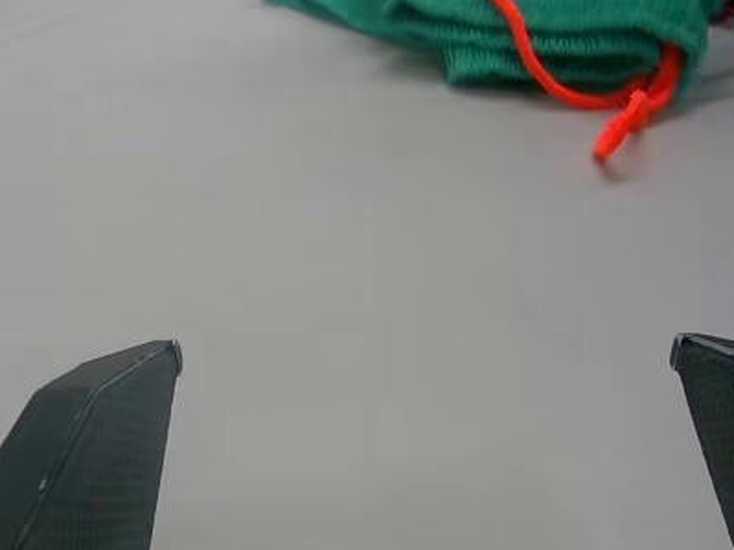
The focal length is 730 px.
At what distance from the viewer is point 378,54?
0.380 meters

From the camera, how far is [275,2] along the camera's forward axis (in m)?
0.443

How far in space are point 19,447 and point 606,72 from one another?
1.016ft

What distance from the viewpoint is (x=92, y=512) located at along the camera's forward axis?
68mm

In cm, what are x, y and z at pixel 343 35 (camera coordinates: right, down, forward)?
(-1.4, -13.1, 40.0)

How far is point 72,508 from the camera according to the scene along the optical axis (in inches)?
2.53

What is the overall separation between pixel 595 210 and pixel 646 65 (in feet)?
0.312

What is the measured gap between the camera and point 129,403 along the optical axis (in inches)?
3.15

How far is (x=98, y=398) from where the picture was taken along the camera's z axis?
0.237 feet

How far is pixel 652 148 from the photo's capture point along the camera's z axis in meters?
0.301

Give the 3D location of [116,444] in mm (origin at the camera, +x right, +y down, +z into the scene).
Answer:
(-27, 18, 75)

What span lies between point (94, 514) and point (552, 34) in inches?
11.89

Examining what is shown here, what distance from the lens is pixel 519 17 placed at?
1.041 feet

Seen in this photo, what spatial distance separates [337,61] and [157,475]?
0.312 metres

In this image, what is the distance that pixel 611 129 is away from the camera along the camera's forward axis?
0.290 m

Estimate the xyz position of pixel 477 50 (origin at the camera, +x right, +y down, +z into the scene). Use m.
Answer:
(0.049, -0.101, 0.329)

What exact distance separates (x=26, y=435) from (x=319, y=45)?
0.351 meters
